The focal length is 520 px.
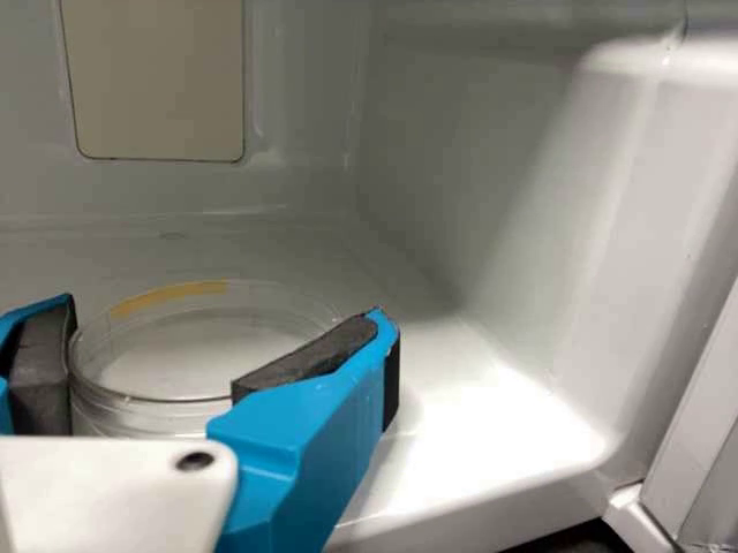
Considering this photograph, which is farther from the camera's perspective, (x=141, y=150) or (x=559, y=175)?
(x=141, y=150)

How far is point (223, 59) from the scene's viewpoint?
342 millimetres

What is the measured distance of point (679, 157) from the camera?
0.160 metres

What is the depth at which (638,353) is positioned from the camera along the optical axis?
178 millimetres

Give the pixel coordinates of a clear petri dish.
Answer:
(183, 345)

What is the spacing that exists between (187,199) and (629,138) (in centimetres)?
29.5

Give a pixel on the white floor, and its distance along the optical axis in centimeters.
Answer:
(496,402), 21.7 centimeters

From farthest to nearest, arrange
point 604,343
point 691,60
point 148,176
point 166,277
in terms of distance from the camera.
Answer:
1. point 148,176
2. point 166,277
3. point 604,343
4. point 691,60

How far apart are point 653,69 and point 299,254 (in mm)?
226

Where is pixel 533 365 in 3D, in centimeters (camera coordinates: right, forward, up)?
(7.4, 22.8, -4.1)

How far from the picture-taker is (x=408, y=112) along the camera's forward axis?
32.2 centimetres

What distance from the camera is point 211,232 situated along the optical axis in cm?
35.7

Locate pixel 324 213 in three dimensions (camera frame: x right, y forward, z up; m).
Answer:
(-0.031, 0.401, 0.046)

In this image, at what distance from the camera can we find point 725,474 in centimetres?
16.0

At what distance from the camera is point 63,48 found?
12.07 inches

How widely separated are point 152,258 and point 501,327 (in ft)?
0.676

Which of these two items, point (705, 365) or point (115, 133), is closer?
point (705, 365)

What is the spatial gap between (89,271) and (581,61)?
0.267 m

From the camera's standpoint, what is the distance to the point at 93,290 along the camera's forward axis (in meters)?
0.275
